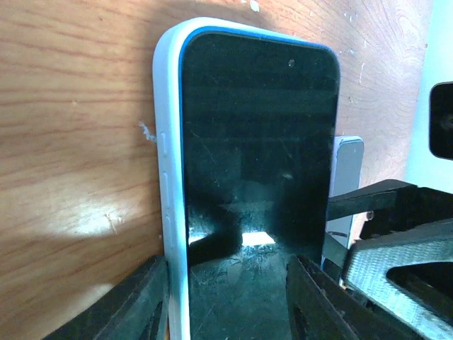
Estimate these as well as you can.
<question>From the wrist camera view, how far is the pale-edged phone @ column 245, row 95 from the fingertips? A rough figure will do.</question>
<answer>2 inches.</answer>
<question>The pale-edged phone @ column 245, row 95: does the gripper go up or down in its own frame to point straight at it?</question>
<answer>Up.</answer>
